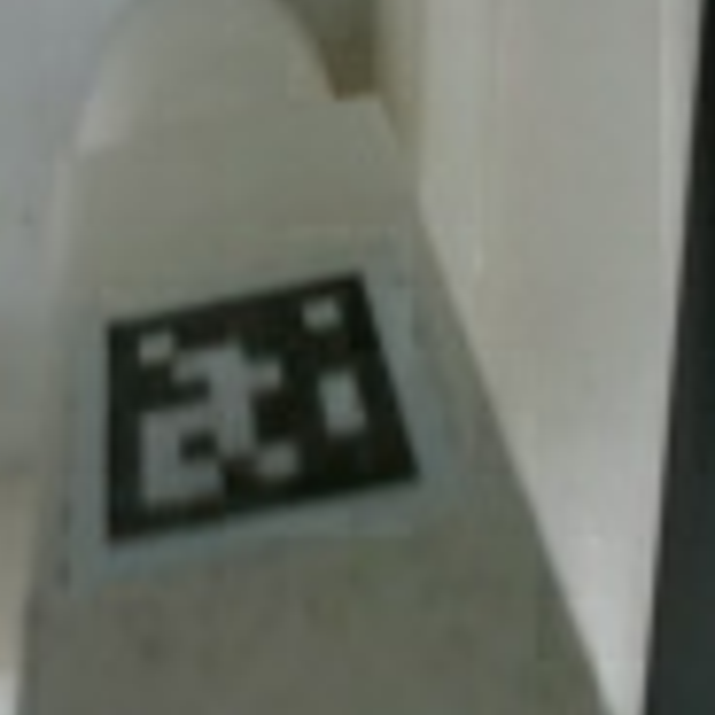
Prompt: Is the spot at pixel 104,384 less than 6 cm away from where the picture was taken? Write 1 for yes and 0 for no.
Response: 0

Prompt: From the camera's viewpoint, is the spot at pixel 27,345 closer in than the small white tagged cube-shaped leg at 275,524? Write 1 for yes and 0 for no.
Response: 0

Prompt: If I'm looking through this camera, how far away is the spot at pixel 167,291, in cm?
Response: 9.7 cm

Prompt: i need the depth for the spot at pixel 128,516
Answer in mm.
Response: 79 mm

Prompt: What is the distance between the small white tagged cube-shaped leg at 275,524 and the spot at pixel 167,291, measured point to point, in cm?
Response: 2.4 cm

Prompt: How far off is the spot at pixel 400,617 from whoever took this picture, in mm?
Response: 72 mm

